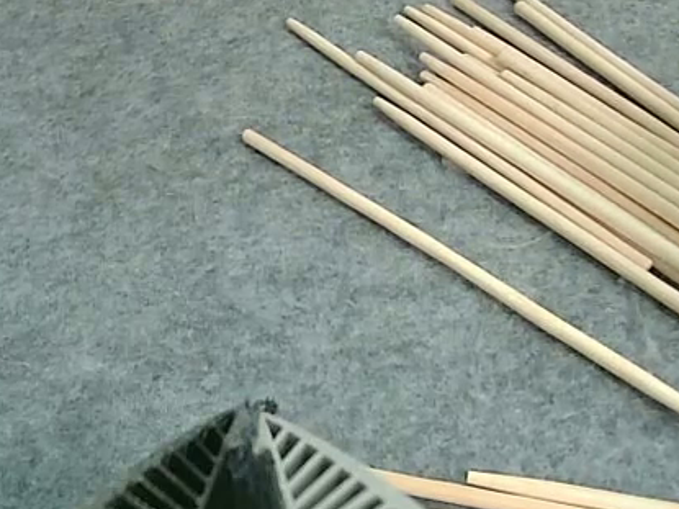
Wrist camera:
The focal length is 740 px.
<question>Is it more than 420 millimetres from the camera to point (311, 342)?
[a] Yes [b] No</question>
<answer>[b] No</answer>
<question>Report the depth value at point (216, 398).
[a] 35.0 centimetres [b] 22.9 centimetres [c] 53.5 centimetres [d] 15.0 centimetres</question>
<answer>[b] 22.9 centimetres</answer>
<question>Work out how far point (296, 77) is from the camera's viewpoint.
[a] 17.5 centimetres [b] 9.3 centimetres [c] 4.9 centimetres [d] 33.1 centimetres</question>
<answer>[d] 33.1 centimetres</answer>
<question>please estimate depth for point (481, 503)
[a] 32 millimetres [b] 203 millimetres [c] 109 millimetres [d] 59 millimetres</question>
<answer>[b] 203 millimetres</answer>
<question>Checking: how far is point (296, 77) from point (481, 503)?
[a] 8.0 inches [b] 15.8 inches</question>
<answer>[a] 8.0 inches</answer>
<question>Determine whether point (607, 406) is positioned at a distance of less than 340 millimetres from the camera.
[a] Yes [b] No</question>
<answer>[a] Yes</answer>
